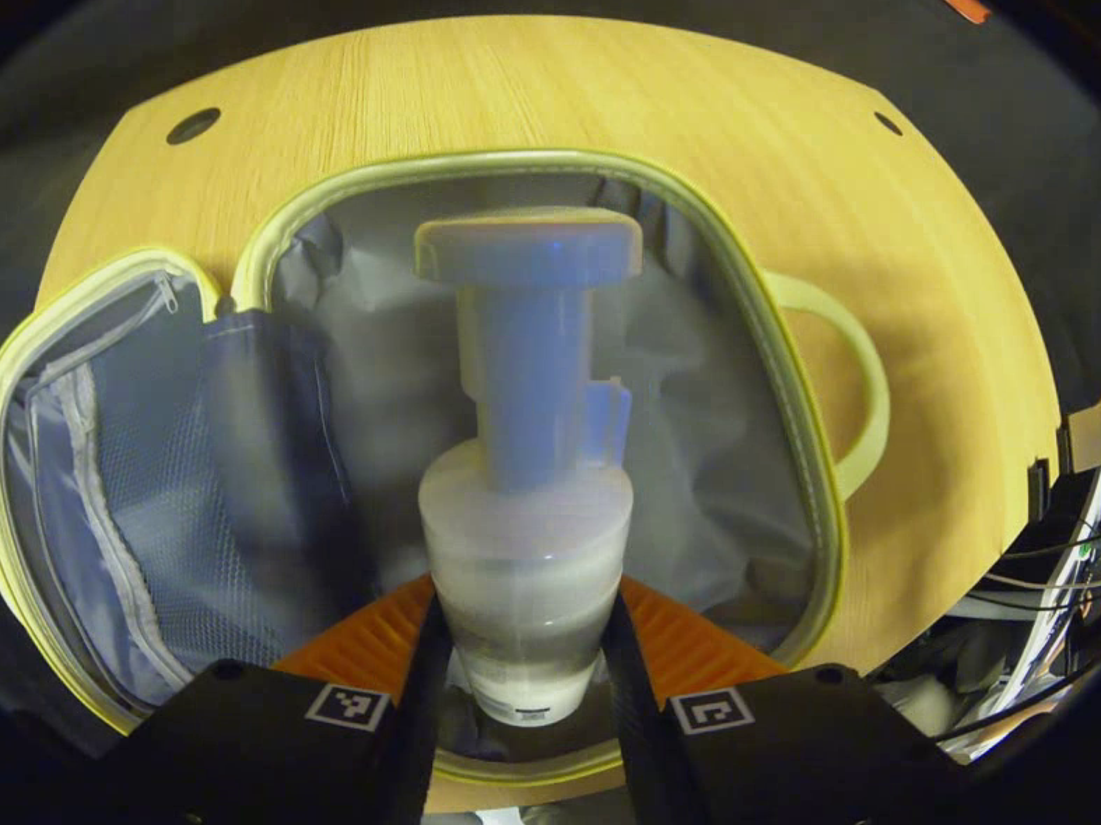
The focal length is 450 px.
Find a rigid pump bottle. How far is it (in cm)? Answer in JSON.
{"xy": [528, 487], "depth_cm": 9.2}
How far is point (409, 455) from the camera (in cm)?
20.2
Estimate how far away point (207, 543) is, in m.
0.156
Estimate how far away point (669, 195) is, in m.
0.194
